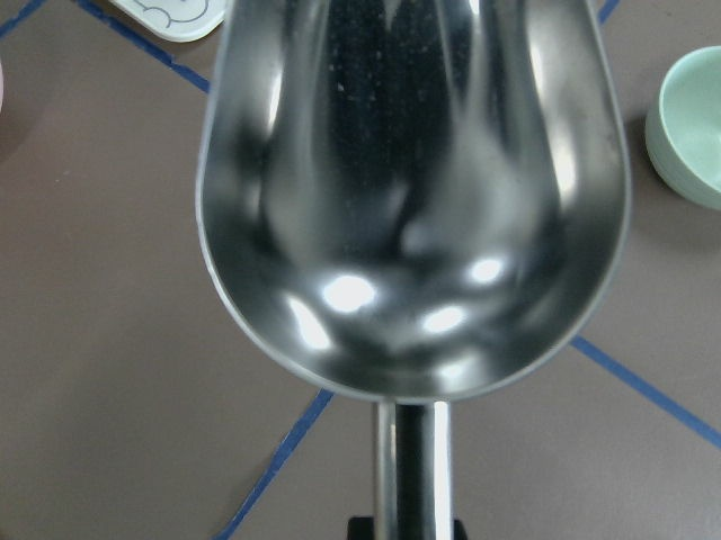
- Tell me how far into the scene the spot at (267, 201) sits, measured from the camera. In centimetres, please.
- 16.9 cm.
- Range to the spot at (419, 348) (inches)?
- 5.9 in.
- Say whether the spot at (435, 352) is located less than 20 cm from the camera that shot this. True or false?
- True.
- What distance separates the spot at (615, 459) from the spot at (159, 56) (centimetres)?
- 47.3 cm.
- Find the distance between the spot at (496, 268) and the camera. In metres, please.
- 0.164 m.
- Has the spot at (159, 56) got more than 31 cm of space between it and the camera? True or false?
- True.
